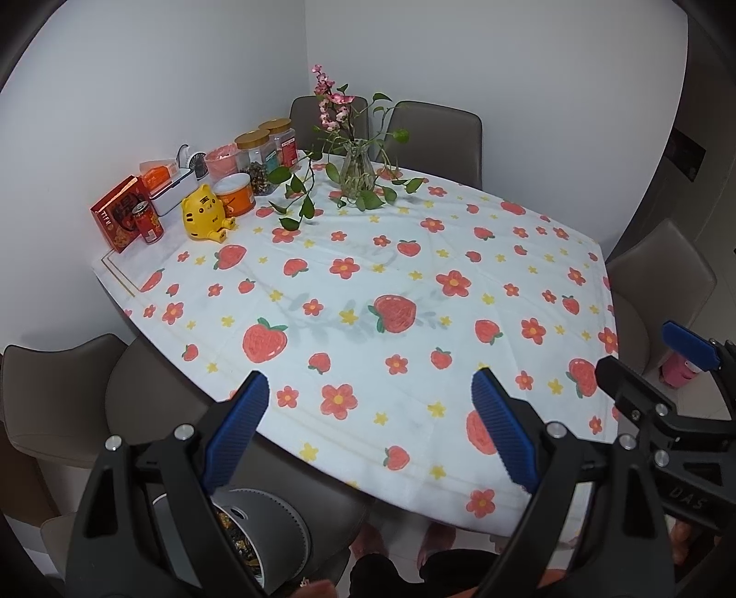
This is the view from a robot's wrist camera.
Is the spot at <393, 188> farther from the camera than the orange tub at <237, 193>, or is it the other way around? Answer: Farther: the spot at <393, 188>
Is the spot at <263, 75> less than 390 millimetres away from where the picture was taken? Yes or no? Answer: No.
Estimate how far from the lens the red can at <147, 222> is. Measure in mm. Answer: It's about 564 millimetres away.
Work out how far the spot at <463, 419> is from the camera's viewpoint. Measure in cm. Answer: 36.8 centimetres or so.
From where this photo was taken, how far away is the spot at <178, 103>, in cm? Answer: The depth is 61.9 centimetres.
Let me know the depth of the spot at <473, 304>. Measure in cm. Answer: 49.6 centimetres or so.
